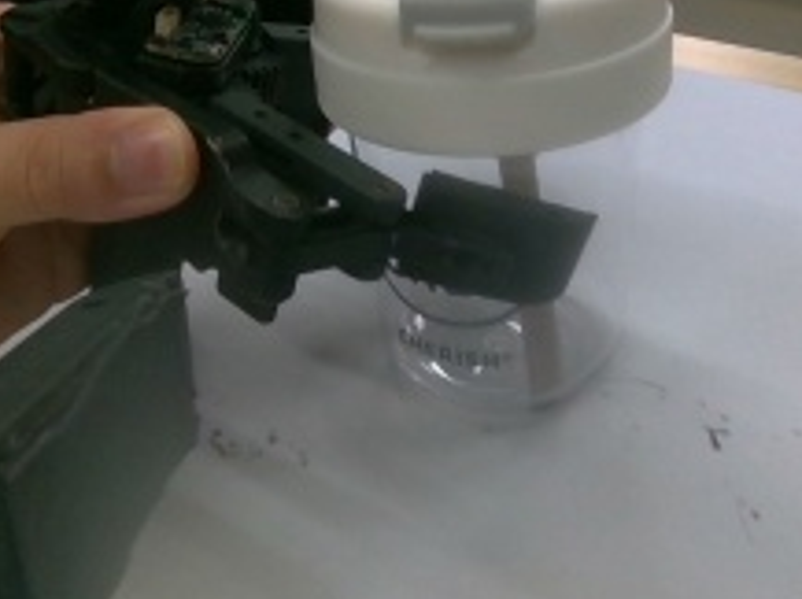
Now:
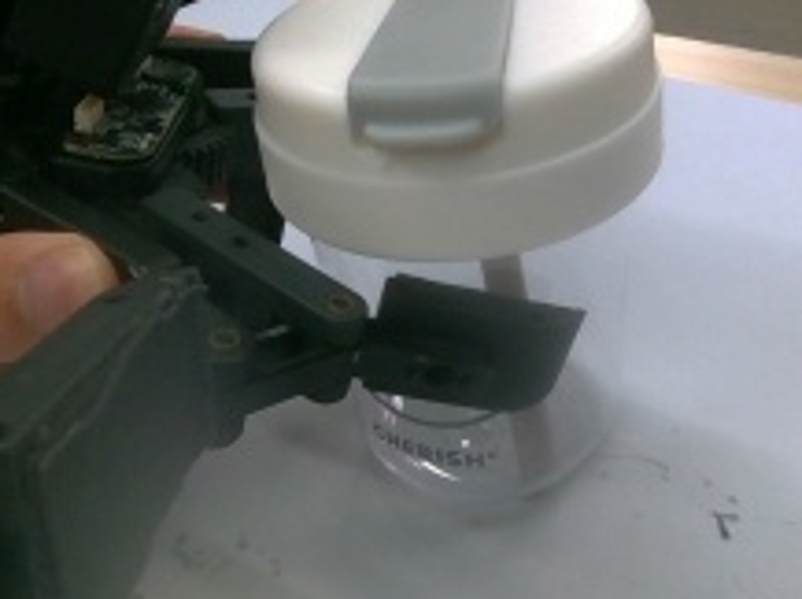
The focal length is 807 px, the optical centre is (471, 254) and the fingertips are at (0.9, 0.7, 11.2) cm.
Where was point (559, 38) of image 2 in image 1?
out of view
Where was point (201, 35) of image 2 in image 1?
out of view
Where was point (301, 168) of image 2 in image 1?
[351, 70]
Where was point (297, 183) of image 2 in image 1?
[347, 83]
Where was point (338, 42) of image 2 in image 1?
out of view
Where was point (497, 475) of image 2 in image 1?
[508, 384]
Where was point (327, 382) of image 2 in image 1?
[369, 256]
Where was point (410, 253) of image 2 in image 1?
[444, 146]
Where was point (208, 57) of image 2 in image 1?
out of view
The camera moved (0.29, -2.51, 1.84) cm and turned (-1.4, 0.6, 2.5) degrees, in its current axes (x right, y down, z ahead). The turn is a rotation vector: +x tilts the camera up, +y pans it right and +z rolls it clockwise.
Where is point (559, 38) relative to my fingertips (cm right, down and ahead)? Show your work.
In image 1: out of view, so can't triangulate
Depth by eye: about 14.1 cm
Right of the camera = (x - centre x) * depth / focal length = (559 - 471) * 14.1 / 807 = 1.5 cm
Down from the camera = (y - centre y) * depth / focal length = (38 - 254) * 14.1 / 807 = -3.8 cm
From the fingertips = (right, down, depth) - fingertips = (1.5, -3.8, 14.1) - (0.9, 0.7, 11.2) = (0.6, -4.5, 2.9) cm
Between the fingers? no
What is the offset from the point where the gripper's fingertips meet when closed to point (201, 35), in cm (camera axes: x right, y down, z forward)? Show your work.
In image 1: out of view, so can't triangulate
Depth by eye: about 20.7 cm
Right of the camera = (x - centre x) * depth / focal length = (201 - 471) * 20.7 / 807 = -6.9 cm
Down from the camera = (y - centre y) * depth / focal length = (35 - 254) * 20.7 / 807 = -5.6 cm
From the fingertips = (right, down, depth) - fingertips = (-6.9, -5.6, 20.7) - (0.9, 0.7, 11.2) = (-7.8, -6.3, 9.5) cm
Between the fingers? no
